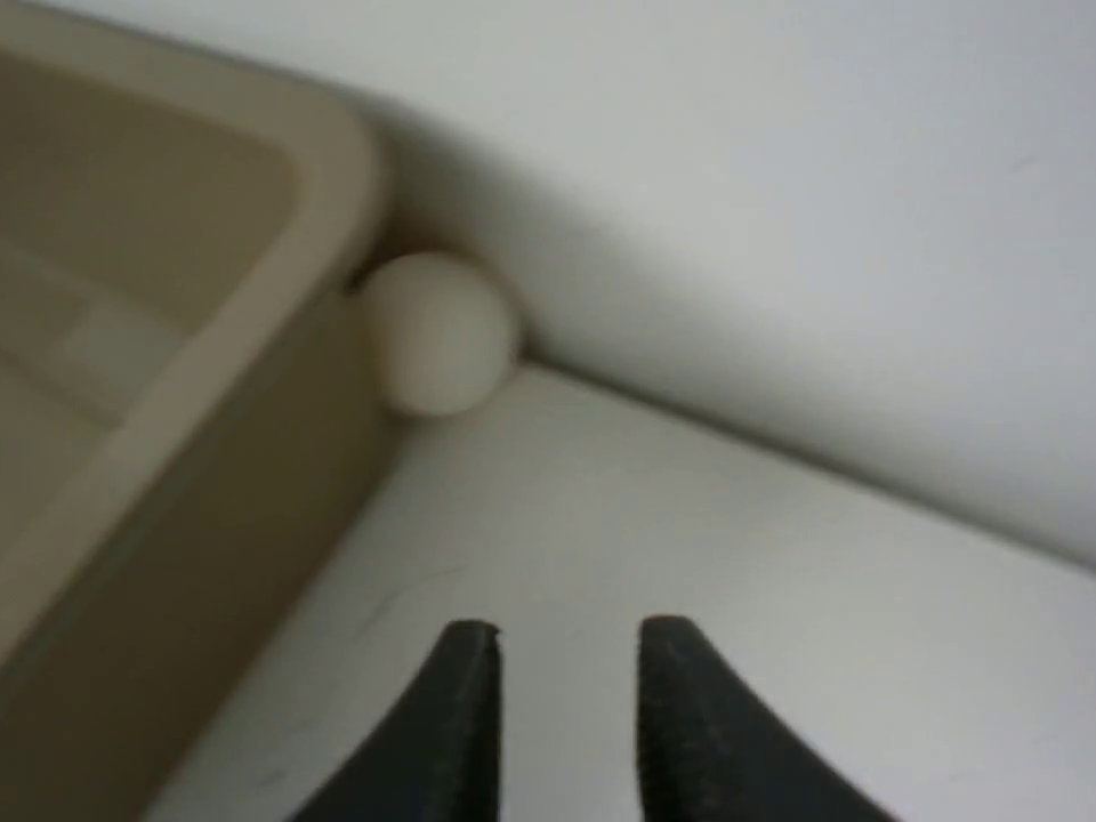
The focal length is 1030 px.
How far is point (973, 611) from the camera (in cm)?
20.0
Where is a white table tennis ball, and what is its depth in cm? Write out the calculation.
Pixel: (442, 312)
Endpoints: (426, 253), (463, 410)
Span in the image = √((463 − 426)² + (410 − 253)²) = 161 px
True span ≈ 3.7 cm
Depth = focal length × true span / span in the image = 1030 × 3.7 / 161 = 23.7 cm
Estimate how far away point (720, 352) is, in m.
0.217
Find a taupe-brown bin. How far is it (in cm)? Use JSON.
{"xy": [86, 426], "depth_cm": 28.8}
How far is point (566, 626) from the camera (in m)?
0.222
